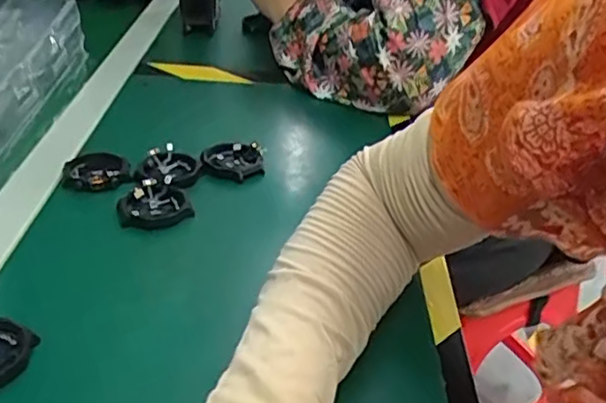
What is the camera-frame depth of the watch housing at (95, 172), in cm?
52.1
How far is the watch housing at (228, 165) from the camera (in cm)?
53.7
